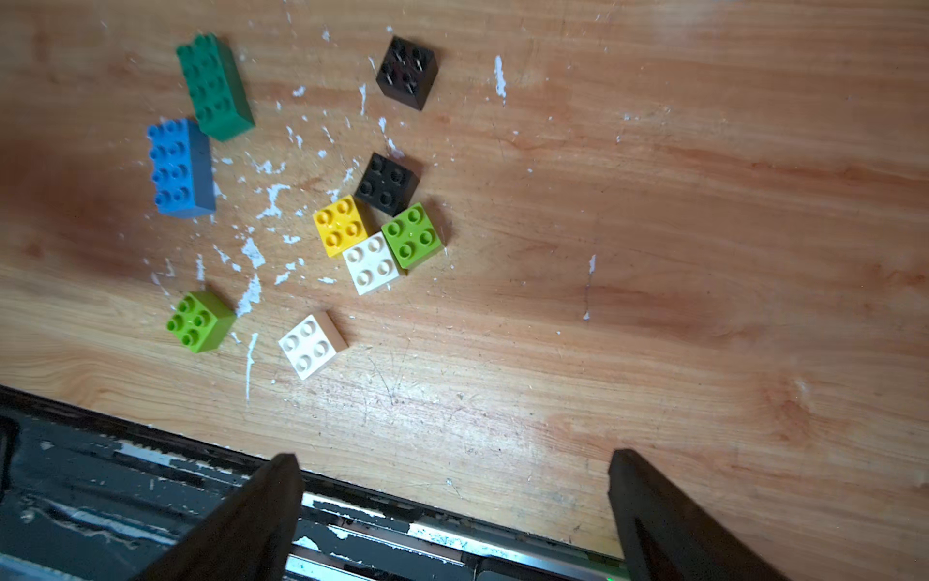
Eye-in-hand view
If the image were displayed upside down on a monitor, which of the blue brick at pixel (182, 178) or the lime brick at pixel (201, 321) would a viewer see further down the screen?
The blue brick
If the blue brick at pixel (182, 178) were moved halfway toward the yellow brick at pixel (340, 224), would it then be left of the yellow brick at pixel (340, 224) in the camera's view?
Yes
On a round trip from its current spot to the yellow brick at pixel (340, 224) and back, does the gripper's outbound leg head left in the camera view?
Yes
Which way should the wrist camera pan, left or right, to bring the blue brick at pixel (182, 178) to the middle of the image?
Left
Which of the lime brick at pixel (201, 321) or the lego at pixel (208, 61) has the larger y coordinate if y increases downward in the image?
The lime brick
